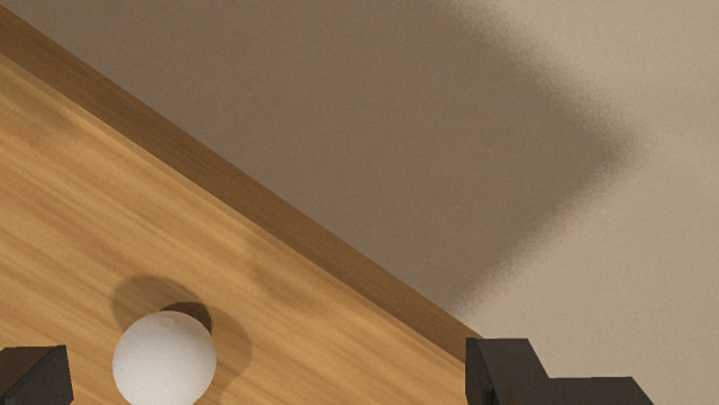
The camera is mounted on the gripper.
> is the bulb at (164,360) behind pixel (389,240) depth-wise
No
> Checking: how far is pixel (249,14) from the bulb at (164,360)? (in m)
The actual distance between pixel (249,14) and the bulb at (164,360) is close to 0.809 m.
> Next: pixel (644,80) or pixel (33,48), which is closer to the camera?
Looking at pixel (644,80) and pixel (33,48), the camera sits closer to pixel (33,48).
> Pixel (249,14) or pixel (264,392), farther from camera?
Between pixel (249,14) and pixel (264,392), the greater distance from the camera belongs to pixel (249,14).
> how far pixel (389,240) from pixel (644,80)
(in m)
The 3D distance between pixel (389,240) and pixel (644,80) comes to 0.476 m.
> how far apart pixel (636,163) and pixel (345,210)
(in m)
Pixel (636,163) and pixel (345,210) are 0.479 m apart.
> Depth estimate for pixel (636,163), please. (in m)
The z-distance from the camera to pixel (636,163) is 1.005 m.
